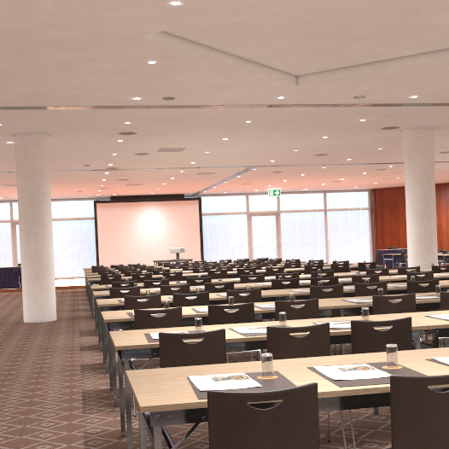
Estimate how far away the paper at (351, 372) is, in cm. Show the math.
Endpoints: (313, 367), (390, 375)
Real size ≈ 37.9 cm
Size in the image = √((390 - 313)² + (375 - 367)²) = 77 px
Focal length ≈ 760 px
Distance from the camera = focal length × real size / size in the image = 760 × 37.9 / 77 = 374.1 cm
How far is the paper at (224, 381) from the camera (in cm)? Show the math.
Endpoints: (192, 384), (255, 380)
Real size ≈ 29.7 cm
Size in the image = √((255 - 192)² + (384 - 380)²) = 63 px
Distance from the camera = focal length × real size / size in the image = 760 × 29.7 / 63 = 358.3 cm
